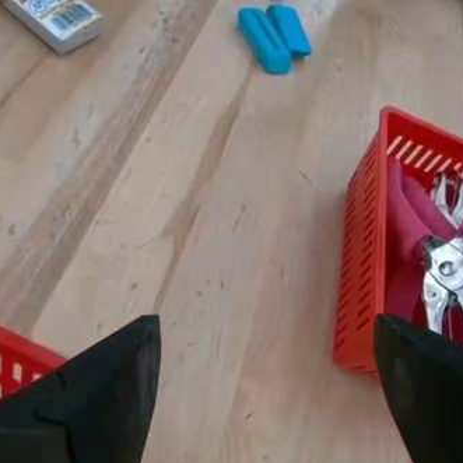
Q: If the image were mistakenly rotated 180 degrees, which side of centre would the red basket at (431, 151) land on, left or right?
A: Left.
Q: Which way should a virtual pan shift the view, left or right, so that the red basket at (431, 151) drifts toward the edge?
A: Left.
